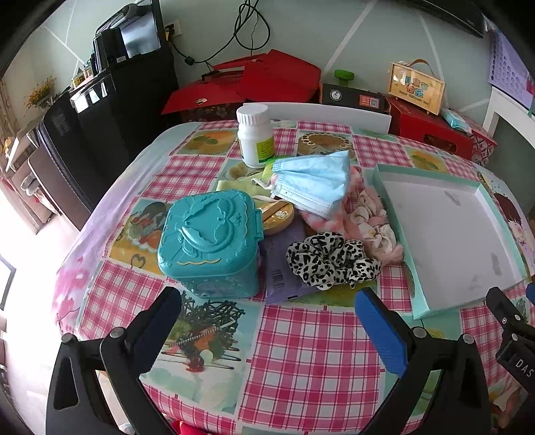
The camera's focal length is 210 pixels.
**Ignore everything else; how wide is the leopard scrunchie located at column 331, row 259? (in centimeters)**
Around 5.2 cm, I'd say.

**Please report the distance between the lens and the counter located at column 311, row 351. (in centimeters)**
16.3 cm from the camera.

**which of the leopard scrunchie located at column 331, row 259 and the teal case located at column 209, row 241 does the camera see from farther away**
The leopard scrunchie is deeper.

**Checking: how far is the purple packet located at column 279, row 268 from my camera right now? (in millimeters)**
202 mm from the camera.

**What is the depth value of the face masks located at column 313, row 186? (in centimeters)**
Depth: 20.4 cm.

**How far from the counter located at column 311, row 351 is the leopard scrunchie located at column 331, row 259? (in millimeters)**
Straight line: 91 mm.

